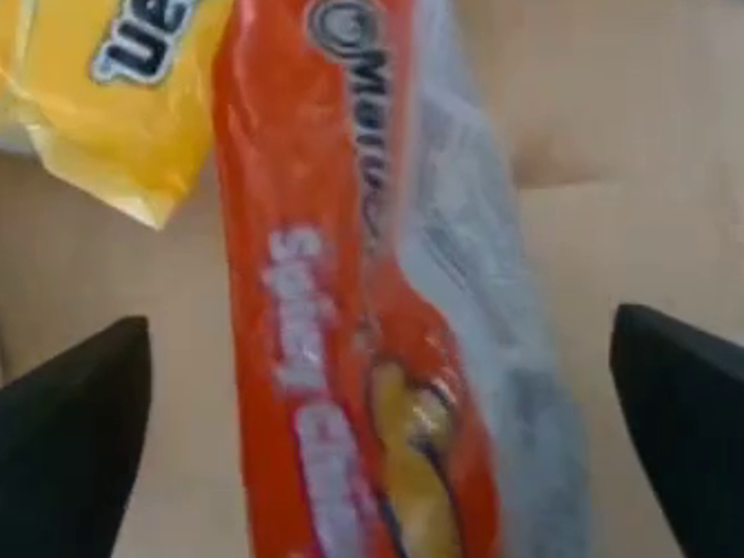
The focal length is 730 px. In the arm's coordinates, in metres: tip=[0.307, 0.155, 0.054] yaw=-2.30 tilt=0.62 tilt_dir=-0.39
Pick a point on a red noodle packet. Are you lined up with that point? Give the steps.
Red noodle packet: at (360, 299)
Going straight down, the gripper lands at: (375, 357)
Gap right in the image ≈ 0.003 m
Gap up in the image ≈ 0.004 m
Image right, in the arm's axes = (cos(yaw), sin(yaw)) = (cos(-2.30), sin(-2.30)) = (-0.666, -0.746)
Image up, in the arm's axes = (-sin(yaw), cos(yaw)) = (0.746, -0.666)
Move = gap right * image right + gap up * image up = 0.003 * (-0.666, -0.746) + 0.004 * (0.746, -0.666) = (0.001, -0.005) m
Goal = tip + move = (0.307, 0.155) + (0.001, -0.005) = (0.308, 0.150) m
Length of the move = sqrt(0.001^2 + (-0.005)^2) = 0.005 m
Lined up (within 0.02 m)? 0.005 < 0.02, so yes
